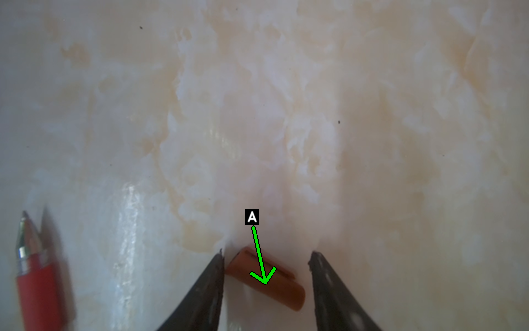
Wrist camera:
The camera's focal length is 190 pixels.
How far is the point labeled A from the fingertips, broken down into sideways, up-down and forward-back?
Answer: 0 mm to the left / 8 mm down / 4 mm back
